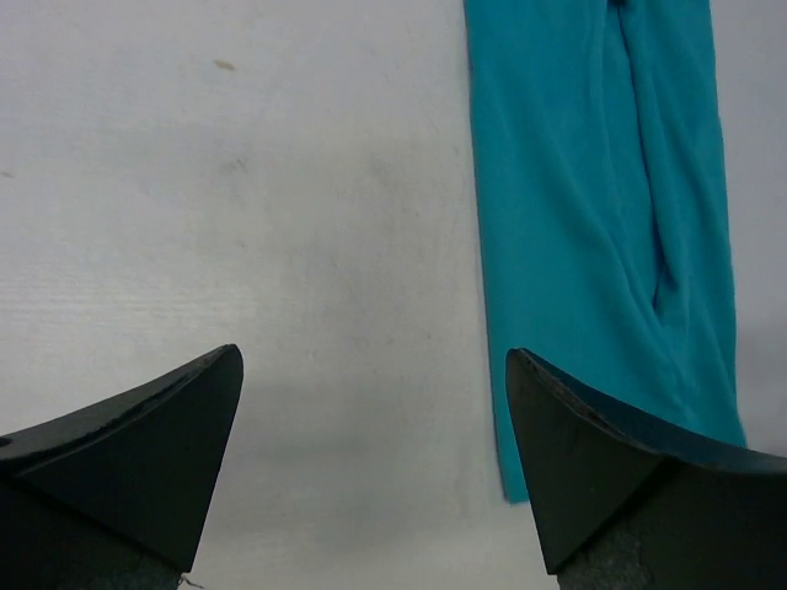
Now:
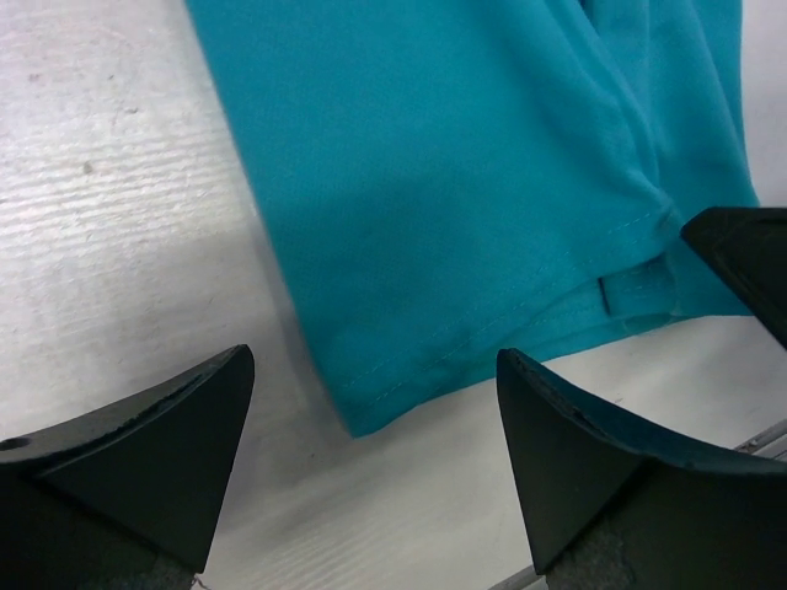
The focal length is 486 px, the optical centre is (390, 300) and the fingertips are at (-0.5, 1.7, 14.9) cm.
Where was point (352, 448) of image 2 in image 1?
[505, 508]
